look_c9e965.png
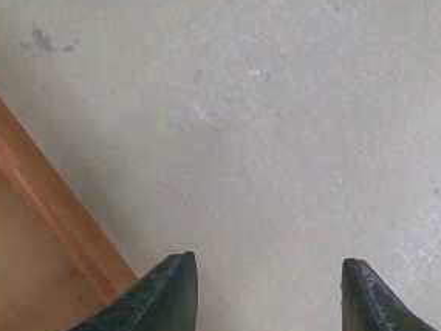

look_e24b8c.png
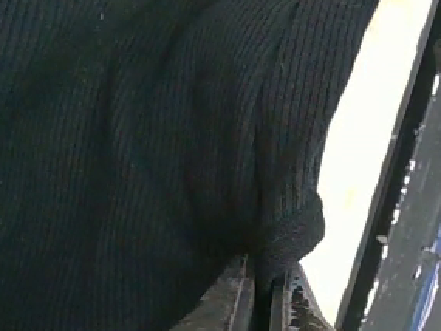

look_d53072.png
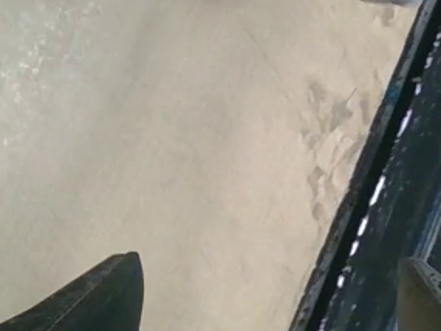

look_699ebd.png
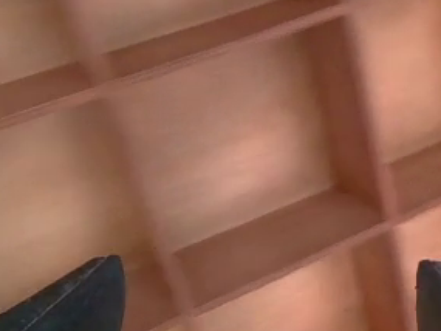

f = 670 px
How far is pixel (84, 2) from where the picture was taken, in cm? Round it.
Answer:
24
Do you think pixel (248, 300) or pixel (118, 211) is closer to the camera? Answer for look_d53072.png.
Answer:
pixel (118, 211)
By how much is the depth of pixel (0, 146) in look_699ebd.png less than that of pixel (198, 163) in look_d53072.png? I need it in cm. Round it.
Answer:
7
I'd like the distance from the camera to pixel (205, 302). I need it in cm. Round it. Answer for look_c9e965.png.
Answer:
29
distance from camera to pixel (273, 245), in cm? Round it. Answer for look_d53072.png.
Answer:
34
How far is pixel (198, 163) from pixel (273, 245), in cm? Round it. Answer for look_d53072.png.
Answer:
7
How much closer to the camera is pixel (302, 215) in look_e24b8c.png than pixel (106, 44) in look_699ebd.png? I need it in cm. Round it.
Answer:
10
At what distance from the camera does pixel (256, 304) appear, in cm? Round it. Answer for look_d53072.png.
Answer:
34
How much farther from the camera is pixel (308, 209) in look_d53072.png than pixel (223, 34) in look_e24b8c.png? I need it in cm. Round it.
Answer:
19
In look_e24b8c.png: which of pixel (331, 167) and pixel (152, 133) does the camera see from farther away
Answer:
pixel (331, 167)
